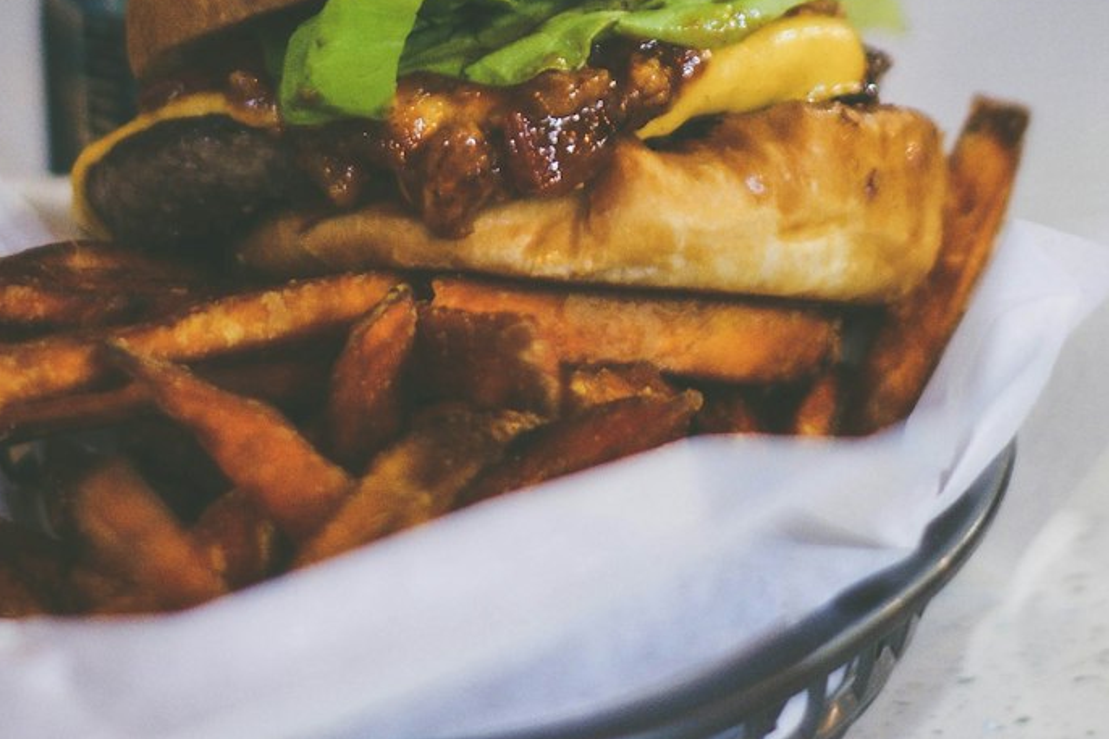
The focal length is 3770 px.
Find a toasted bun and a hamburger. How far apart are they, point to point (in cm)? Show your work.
Toasted bun: pixel (686, 215), depth ≈ 54.1 cm
Hamburger: pixel (532, 23), depth ≈ 58.1 cm
Offset in the image plane ≈ 3.4 cm
Depth offset = 58.1 - 54.1 = 4.0 cm
Straight-line distance = √(offset in the image plane² + depth offset²) = √(3.4² + 4.0²) = 5.2 cm
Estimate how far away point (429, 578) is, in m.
0.479
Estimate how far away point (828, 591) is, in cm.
49.9
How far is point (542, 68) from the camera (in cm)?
56.6
